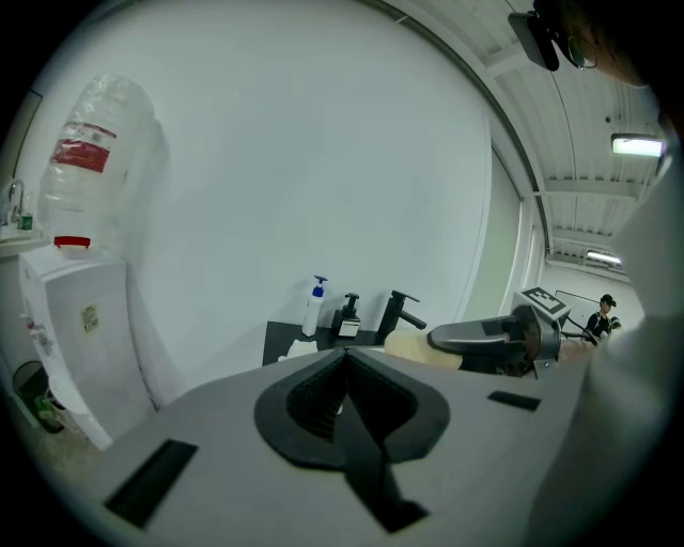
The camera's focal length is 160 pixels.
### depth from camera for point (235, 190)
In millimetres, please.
about 370 millimetres

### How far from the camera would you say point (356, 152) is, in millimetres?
about 465 millimetres

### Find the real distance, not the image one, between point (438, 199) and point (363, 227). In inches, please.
about 16 inches

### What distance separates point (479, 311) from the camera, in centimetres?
about 125 centimetres

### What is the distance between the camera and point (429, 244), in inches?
about 25 inches

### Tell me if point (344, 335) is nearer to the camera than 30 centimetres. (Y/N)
N

